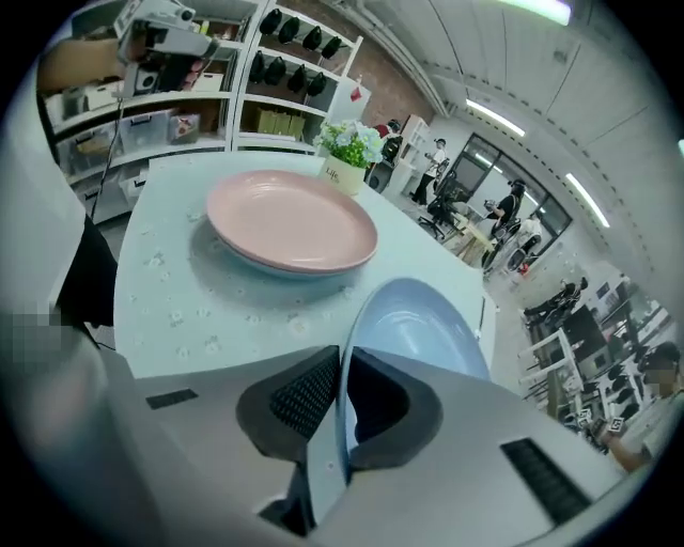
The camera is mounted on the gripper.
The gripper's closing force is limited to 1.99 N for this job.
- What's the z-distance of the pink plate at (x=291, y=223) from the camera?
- 24.4 cm
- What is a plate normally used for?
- Serving food
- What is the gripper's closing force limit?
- 1.99 N
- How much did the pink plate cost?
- Can't tell from the photo
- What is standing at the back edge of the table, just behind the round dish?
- A potted flower plant
